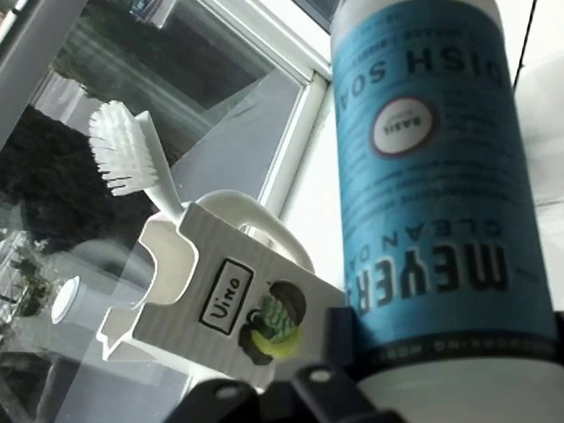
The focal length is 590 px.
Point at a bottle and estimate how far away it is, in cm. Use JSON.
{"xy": [456, 365], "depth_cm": 13.0}
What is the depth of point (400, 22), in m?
0.167
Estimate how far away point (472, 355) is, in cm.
13.1
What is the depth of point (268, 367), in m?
0.475
